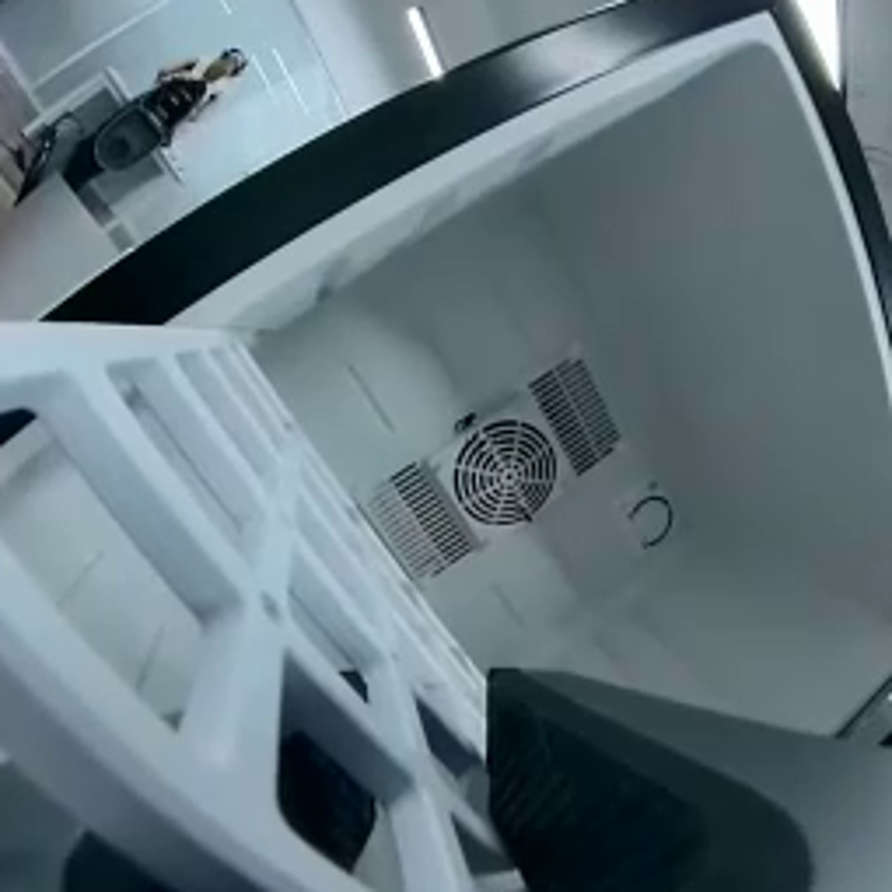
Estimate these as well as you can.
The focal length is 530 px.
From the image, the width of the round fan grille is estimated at 8 cm.
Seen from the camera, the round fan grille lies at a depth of 39 cm.
